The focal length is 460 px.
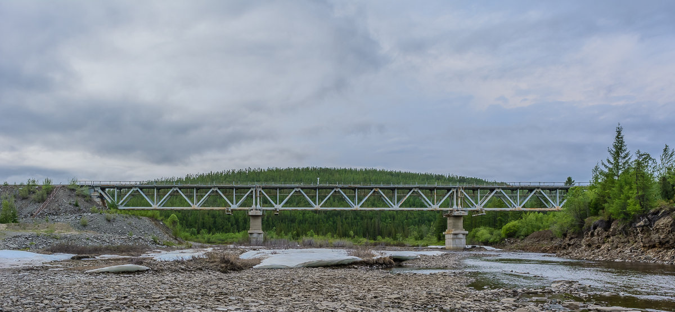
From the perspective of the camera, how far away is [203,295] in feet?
45.4

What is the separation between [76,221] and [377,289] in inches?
1923

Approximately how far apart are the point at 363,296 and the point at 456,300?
9.18 ft

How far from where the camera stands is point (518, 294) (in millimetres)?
15297

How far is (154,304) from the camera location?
11.8 meters

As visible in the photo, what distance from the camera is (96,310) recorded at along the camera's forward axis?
35.6 ft

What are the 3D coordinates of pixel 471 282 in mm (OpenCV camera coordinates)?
(5566, 5285, 19109)

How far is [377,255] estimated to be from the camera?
30891 mm

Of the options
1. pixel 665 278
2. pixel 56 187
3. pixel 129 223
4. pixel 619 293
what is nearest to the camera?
pixel 619 293

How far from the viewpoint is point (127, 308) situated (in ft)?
36.7

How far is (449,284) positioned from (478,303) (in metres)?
5.10

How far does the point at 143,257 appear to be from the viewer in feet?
93.7

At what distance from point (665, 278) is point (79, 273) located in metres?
26.2

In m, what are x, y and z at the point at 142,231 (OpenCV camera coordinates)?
(-24.07, 9.25, 56.47)

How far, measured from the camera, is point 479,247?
76.8 m

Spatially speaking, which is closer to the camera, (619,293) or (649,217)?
(619,293)

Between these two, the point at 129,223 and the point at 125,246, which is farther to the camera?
the point at 129,223

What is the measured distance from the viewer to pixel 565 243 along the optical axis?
54656mm

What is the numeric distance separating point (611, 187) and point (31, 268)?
55102 mm

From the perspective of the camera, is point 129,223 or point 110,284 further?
point 129,223

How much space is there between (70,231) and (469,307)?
48.0 meters

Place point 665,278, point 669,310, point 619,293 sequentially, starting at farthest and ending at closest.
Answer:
point 665,278 > point 619,293 > point 669,310

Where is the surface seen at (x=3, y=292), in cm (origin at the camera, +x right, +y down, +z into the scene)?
(-985, 402, 1352)
